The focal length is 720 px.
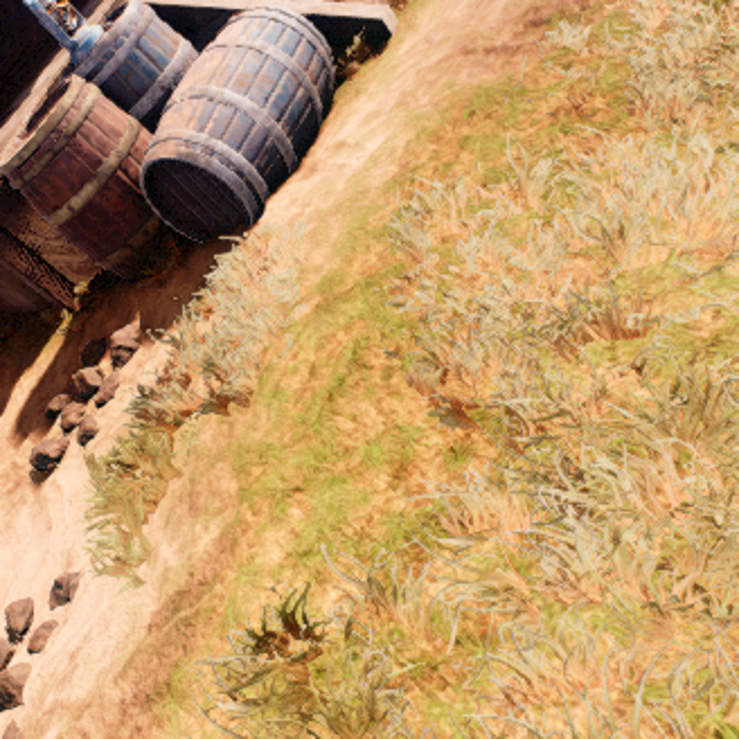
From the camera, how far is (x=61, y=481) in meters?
3.03

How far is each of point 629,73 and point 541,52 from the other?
1.66 ft

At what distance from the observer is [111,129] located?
11.4 feet

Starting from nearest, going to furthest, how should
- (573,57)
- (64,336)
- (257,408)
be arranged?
(257,408), (573,57), (64,336)

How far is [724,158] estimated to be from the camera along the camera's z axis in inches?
74.6

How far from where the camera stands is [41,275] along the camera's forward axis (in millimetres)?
4173

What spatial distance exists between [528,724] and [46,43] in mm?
6476

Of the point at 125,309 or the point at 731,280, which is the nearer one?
the point at 731,280

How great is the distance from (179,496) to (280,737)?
1073mm

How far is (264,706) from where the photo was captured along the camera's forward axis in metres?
1.48

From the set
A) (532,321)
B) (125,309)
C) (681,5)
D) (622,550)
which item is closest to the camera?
(622,550)

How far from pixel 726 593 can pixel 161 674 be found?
136 centimetres

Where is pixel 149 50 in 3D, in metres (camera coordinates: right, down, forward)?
(-1.15, -1.63, 3.68)

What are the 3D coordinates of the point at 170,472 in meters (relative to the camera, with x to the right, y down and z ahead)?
(-0.71, 0.37, 2.45)

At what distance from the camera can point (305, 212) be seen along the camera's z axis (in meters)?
2.98

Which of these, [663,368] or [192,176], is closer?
[663,368]

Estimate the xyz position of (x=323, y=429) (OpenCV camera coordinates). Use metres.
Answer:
(-0.14, 0.18, 2.07)

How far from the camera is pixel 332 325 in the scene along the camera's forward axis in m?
2.29

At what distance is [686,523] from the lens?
145 centimetres

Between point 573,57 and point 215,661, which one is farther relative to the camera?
point 573,57

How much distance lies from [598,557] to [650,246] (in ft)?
2.69

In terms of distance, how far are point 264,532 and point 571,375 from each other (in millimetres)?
881

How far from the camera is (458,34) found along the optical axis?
127 inches
